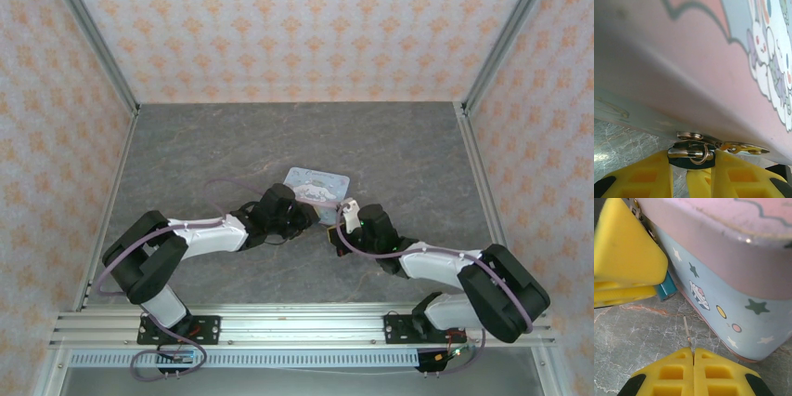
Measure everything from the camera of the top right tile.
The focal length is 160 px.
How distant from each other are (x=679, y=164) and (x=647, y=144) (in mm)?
82

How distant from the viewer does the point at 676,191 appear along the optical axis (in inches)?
7.98

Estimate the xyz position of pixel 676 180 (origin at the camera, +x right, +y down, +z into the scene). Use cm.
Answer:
(-2.0, 10.1, 19.9)

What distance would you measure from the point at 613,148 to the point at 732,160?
0.095 meters

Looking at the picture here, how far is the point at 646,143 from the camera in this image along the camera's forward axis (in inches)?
5.93

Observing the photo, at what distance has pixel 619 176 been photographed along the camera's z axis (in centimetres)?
6.4

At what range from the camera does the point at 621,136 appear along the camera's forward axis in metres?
0.128

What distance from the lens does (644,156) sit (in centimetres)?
15.1

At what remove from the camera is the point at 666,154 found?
3.31 inches

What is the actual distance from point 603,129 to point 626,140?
0.023 metres

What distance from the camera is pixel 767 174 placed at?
2.60 inches

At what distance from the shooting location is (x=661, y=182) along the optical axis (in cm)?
6.0

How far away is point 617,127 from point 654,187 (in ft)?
0.269

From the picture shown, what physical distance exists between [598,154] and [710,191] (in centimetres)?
8.7

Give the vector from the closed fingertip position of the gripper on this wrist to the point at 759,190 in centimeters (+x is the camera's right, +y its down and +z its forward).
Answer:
(2.5, -0.2, -3.5)

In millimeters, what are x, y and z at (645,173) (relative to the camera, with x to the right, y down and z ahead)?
(-21, 33, 70)

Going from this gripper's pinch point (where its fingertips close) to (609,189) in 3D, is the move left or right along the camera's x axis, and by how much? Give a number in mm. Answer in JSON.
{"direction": "left", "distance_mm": 28}

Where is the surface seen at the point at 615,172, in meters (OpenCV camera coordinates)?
(-0.033, 0.031, 0.067)

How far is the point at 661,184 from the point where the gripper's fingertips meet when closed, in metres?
0.036

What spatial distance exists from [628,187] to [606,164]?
0.268 feet

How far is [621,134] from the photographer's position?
128 mm
